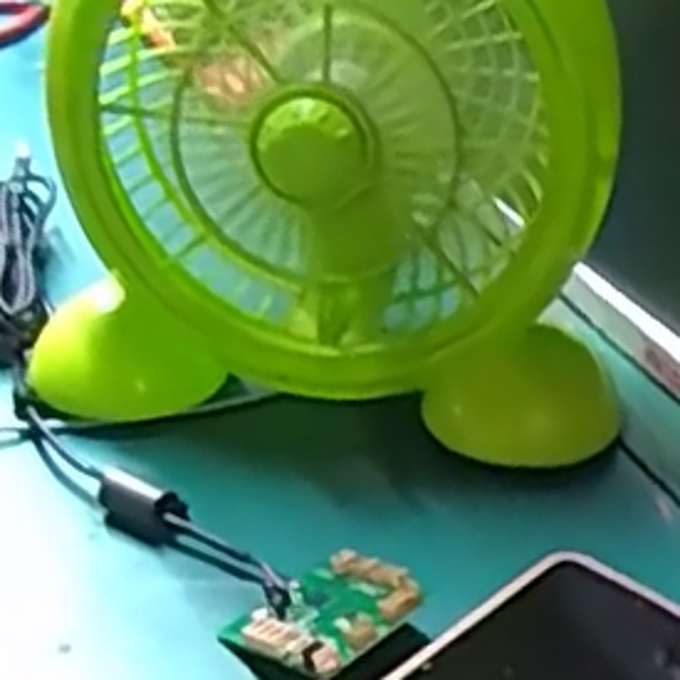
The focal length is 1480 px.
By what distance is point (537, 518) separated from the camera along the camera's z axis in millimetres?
627

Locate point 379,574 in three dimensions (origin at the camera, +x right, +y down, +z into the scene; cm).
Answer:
(1.5, 8.6, 54.5)

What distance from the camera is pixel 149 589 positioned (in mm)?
554

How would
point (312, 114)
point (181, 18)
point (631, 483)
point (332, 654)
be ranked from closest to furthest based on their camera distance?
point (332, 654)
point (312, 114)
point (631, 483)
point (181, 18)

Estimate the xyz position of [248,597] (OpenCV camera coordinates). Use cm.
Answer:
(-3.4, 9.6, 56.0)

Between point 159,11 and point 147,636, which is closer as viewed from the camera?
point 147,636

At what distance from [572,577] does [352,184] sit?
175 millimetres

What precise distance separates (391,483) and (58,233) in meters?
0.245

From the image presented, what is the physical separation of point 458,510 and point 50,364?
0.194 m

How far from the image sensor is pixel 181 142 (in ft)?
1.997

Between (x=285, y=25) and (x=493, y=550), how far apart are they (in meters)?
0.268

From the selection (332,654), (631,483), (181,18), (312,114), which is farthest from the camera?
(181,18)

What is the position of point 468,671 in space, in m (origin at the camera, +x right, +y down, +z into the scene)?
(0.045, 0.115, 0.516)

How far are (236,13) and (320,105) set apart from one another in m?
0.155

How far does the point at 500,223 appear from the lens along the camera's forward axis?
0.761 metres

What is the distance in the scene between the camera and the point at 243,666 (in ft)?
1.723

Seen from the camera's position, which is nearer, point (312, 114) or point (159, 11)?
point (312, 114)

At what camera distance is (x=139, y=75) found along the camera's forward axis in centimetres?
67.4

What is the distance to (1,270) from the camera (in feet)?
2.367

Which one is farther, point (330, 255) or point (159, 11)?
point (159, 11)

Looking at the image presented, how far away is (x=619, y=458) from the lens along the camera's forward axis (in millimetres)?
645

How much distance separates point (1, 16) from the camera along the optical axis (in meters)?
1.110

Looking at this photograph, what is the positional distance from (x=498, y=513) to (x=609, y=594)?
93mm
